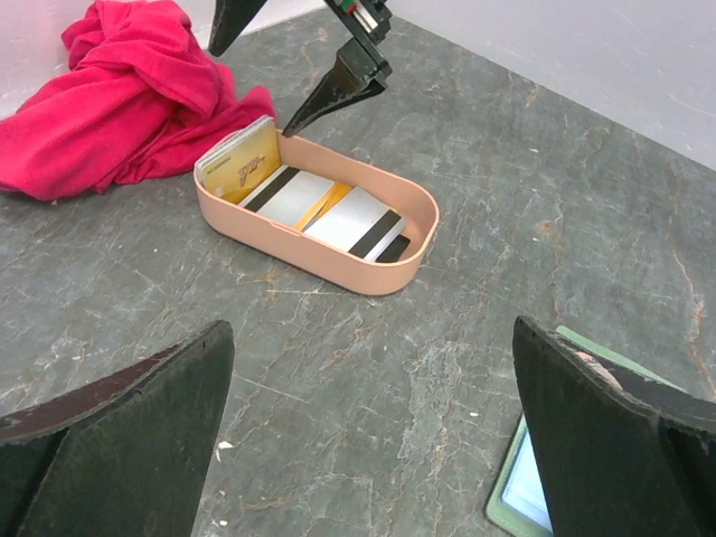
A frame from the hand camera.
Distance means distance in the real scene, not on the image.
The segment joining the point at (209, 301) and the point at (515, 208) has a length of 29 centimetres.
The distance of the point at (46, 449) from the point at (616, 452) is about 9 centimetres.
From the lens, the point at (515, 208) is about 46 centimetres away.
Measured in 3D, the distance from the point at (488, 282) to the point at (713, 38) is 41 centimetres.
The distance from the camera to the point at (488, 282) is 39 centimetres.
